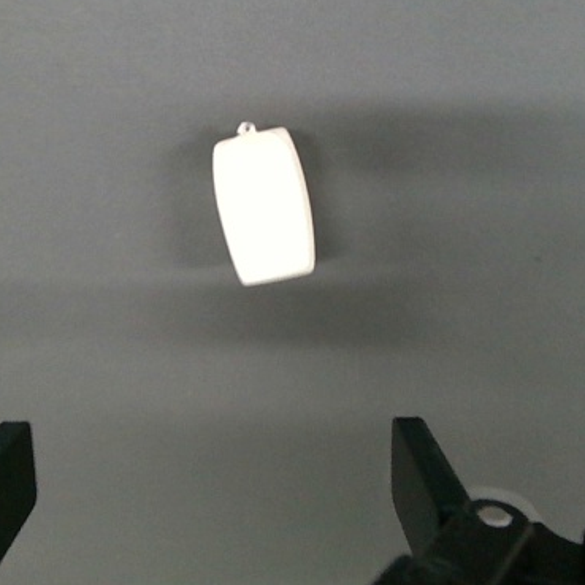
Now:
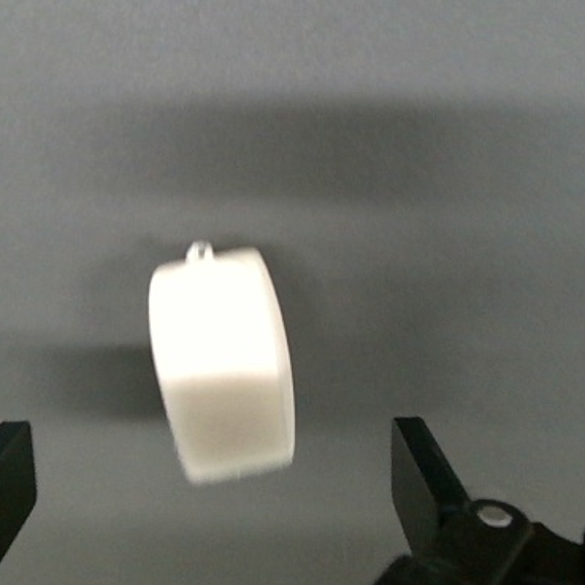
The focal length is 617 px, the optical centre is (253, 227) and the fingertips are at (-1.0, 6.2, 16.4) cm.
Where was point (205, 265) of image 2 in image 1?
[250, 136]
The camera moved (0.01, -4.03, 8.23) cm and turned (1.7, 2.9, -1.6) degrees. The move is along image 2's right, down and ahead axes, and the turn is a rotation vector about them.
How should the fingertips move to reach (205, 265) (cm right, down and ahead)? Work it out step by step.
Match in image 1: (250, 136)
Lens distortion: small
With the camera's turn undone = (250, 136) rotated by (-1.7, -2.9, 1.6) degrees = (221, 154)
Disparity in y = 154 - 265 = -111 px
Pixels from centre = 154 - 227 = -73 px
Depth = (focal length · move down - pixels from centre · move ahead) / disparity = (617 · (-4.03) - (-73) · 8.23) / (-111) = (-2486.51 - (-600.79)) / (-111) = -1885.72 / (-111) = 17.0 cm
Right of the camera = (x - centre x) · depth / focal length = (205 - 253) · 17.0 / 617 = -1.3 cm
Down from the camera = (y - centre y) · depth / focal length = (265 - 227) · 17.0 / 617 = 1.0 cm
Offset = (right, down, depth) - fingertips = (-1.3, 1.0, 17.0) - (-1.0, 6.2, 16.4) = (-0.3, -5.2, 0.6) cm
Between the fingers? no
